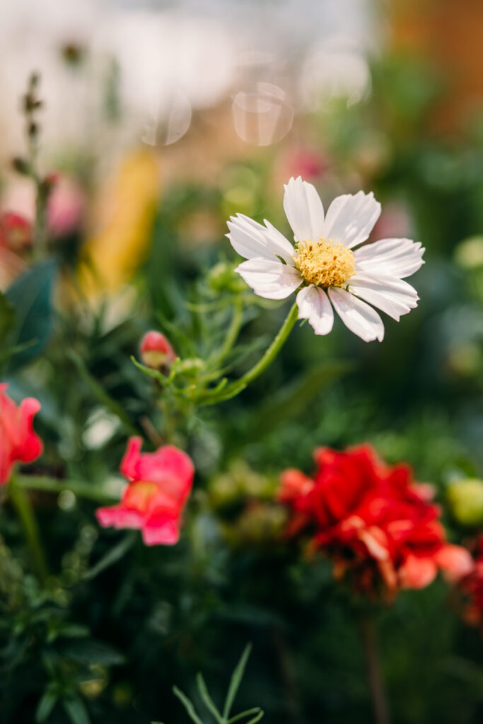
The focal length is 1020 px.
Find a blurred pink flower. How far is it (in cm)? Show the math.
Location: (152, 493)
Opposite edges: (144, 541), (166, 445)
Size in pixels = sqrt((166 - 144)^2 + (541 - 445)^2) = 98 px
Physical size ≈ 3.4 cm
Depth = focal length * physical size / size in pixels = 1020 * 3.4 / 98 = 35.4 cm
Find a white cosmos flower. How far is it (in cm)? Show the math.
Location: (329, 261)
Opposite edges: (228, 222), (418, 298)
Size in pixels = sqrt((418 - 228)^2 + (298 - 222)^2) = 205 px
Physical size ≈ 6.6 cm
Depth = focal length * physical size / size in pixels = 1020 * 6.6 / 205 = 32.8 cm
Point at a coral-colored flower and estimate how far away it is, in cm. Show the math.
Location: (372, 520)
Opposite edges: (285, 471), (460, 577)
Size in pixels = sqrt((460 - 285)^2 + (577 - 471)^2) = 205 px
Physical size ≈ 7.8 cm
Depth = focal length * physical size / size in pixels = 1020 * 7.8 / 205 = 38.8 cm
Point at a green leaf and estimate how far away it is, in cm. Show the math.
Location: (32, 311)
Opposite edges: (23, 365), (42, 262)
Size in pixels = sqrt((42 - 23)^2 + (365 - 262)^2) = 105 px
Physical size ≈ 4.3 cm
Depth = focal length * physical size / size in pixels = 1020 * 4.3 / 105 = 41.8 cm
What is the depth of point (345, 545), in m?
0.388
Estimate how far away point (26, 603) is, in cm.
39.4
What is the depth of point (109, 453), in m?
0.443
